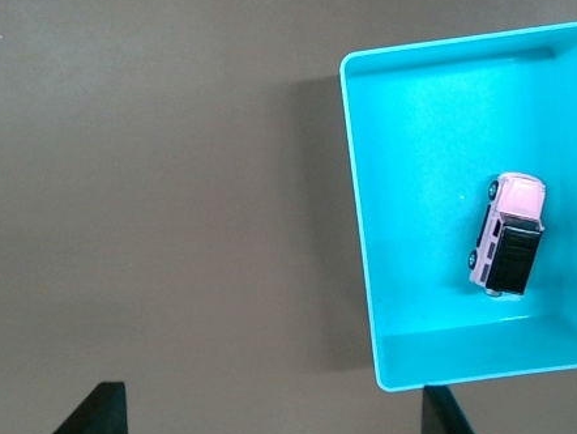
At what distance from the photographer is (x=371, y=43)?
1.688 ft

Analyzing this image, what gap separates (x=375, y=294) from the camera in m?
0.57

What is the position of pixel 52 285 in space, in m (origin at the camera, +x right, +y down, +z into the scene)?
(-0.265, 0.077, 0.581)

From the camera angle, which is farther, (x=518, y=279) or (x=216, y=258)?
(x=216, y=258)

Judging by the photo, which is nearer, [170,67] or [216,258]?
[170,67]

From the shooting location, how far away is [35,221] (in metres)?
0.57

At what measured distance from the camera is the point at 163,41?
0.52m

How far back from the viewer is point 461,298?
568 millimetres

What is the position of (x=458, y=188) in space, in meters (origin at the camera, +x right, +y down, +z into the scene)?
(0.186, -0.031, 0.544)

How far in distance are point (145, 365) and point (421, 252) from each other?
1.124 feet

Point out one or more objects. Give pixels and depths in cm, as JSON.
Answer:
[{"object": "bin", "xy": [414, 196], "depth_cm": 54.8}]

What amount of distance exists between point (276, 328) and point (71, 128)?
1.023 ft

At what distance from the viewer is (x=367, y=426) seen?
1.965 feet

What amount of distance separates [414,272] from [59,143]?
0.41 meters

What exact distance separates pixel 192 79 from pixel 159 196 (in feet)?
0.43

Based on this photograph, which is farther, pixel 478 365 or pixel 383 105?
pixel 383 105

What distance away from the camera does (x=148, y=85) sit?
53.3 centimetres

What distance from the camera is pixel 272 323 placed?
1.899 ft
